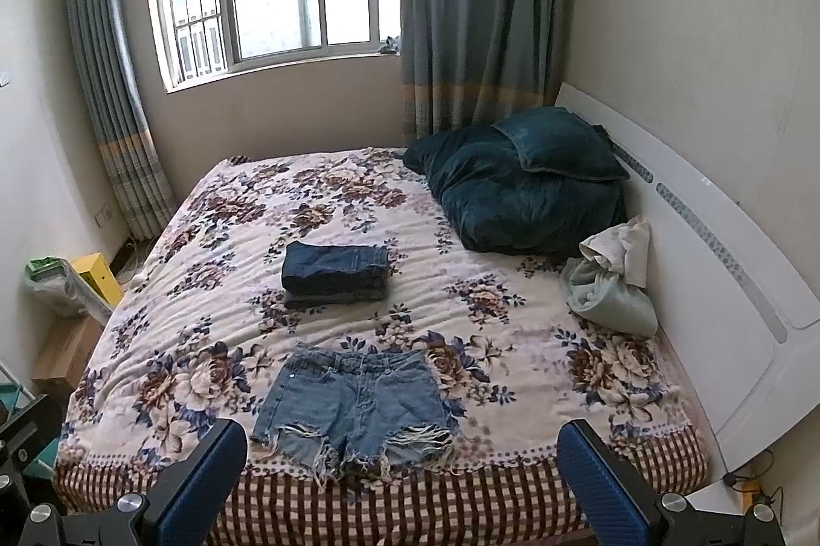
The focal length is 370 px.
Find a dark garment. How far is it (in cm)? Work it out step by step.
Pixel: (315, 271)
Edge pixels: (282, 269), (387, 274)
Apparent span = √((387 - 282)² + (274 - 269)²) = 105 px
Actual span ≈ 30.7 cm
Distance from the camera = focal length × actual span / apparent span = 370 × 30.7 / 105 = 108.2 cm
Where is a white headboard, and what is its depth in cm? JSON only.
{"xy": [711, 317], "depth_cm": 81.9}
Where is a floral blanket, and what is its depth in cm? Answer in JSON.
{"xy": [201, 333], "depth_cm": 100.5}
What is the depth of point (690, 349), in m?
0.91
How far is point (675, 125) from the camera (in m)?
0.91
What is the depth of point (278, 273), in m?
1.19
